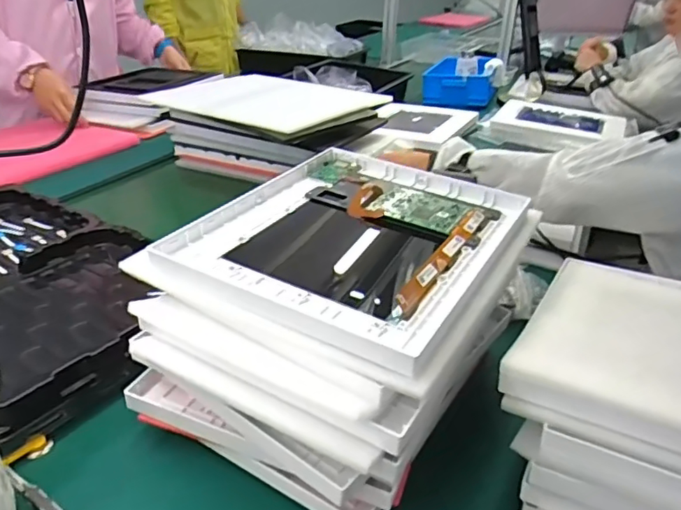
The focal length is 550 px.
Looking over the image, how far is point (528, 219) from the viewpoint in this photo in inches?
23.38

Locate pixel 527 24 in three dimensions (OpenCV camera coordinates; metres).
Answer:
(0.639, -0.787, 1.875)

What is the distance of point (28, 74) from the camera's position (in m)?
1.222

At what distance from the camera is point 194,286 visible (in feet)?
1.516

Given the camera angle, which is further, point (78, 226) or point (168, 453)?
point (78, 226)

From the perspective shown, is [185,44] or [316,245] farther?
[185,44]

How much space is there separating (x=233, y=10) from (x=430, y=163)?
1957mm

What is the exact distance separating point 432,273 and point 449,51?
206.6 cm

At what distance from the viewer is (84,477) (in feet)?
1.520

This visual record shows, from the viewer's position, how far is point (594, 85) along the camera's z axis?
1.556m

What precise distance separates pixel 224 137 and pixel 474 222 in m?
0.667

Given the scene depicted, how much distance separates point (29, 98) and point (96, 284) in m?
0.799

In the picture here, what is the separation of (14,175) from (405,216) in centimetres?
87.1

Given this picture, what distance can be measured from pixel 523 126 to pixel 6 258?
1.099 metres

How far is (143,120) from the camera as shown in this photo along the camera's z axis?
51.64 inches

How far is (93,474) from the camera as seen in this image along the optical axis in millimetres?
466

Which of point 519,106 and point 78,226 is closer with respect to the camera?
point 78,226

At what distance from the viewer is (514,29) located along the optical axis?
6.318 ft

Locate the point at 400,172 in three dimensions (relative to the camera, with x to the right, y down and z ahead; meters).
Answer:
(0.073, -0.099, 0.658)

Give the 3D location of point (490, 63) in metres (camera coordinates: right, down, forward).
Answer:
(0.464, -0.594, 1.699)

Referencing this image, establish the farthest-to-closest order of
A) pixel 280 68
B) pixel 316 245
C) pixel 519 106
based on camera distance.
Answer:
pixel 280 68 → pixel 519 106 → pixel 316 245

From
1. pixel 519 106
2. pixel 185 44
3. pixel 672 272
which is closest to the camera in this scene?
pixel 672 272

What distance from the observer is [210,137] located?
109.2 cm
